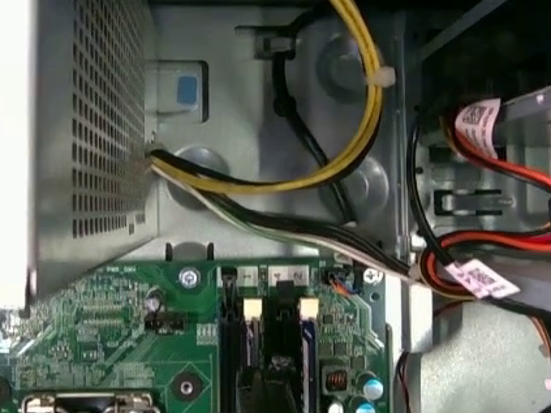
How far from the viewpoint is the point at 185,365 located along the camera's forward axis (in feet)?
0.67

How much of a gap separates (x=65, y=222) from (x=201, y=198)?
11.9 centimetres

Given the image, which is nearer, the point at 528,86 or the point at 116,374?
the point at 528,86

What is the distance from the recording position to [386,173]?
0.23 m

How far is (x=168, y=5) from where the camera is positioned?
0.22m

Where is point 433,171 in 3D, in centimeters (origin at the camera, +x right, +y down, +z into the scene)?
(6.6, -1.5, 22.4)

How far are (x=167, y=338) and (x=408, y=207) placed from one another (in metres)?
0.11

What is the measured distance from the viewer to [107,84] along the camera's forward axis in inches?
4.40

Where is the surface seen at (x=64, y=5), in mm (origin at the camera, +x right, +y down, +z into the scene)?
(-33, -31, 77)

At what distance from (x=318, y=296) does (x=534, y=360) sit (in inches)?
4.21

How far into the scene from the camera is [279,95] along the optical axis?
220 mm

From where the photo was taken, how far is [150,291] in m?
0.20

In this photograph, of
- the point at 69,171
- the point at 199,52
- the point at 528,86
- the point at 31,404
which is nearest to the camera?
the point at 69,171

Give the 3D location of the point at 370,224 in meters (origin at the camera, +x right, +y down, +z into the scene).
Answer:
(0.040, 0.008, 0.225)

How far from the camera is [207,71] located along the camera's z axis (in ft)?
0.72

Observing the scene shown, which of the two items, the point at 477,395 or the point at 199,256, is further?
the point at 477,395

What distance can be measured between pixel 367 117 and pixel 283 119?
0.235ft

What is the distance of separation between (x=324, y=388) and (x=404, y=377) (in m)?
0.04

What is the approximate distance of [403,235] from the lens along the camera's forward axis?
224 mm

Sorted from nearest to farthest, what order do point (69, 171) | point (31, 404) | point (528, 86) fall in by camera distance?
point (69, 171) < point (528, 86) < point (31, 404)

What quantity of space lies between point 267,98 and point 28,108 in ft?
0.54

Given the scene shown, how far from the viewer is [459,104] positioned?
16.7cm

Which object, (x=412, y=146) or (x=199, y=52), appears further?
(x=199, y=52)
